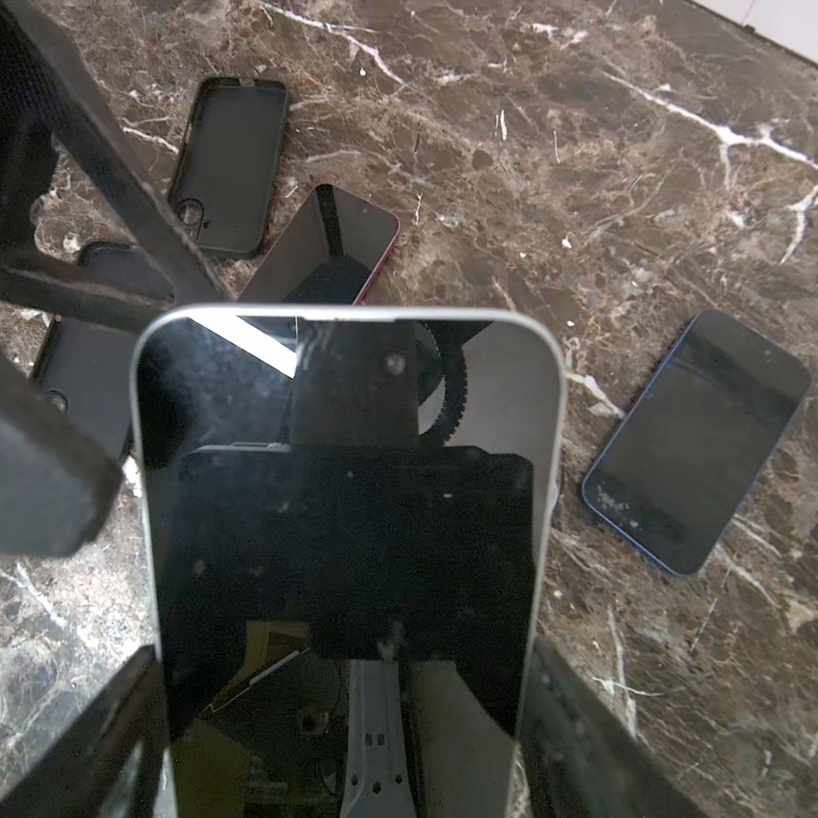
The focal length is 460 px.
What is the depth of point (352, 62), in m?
0.370
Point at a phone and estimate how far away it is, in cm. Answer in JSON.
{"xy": [673, 472], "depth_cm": 25.9}
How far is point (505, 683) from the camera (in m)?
0.086
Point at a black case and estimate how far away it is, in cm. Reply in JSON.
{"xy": [219, 194], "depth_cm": 33.6}
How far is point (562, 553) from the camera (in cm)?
25.7
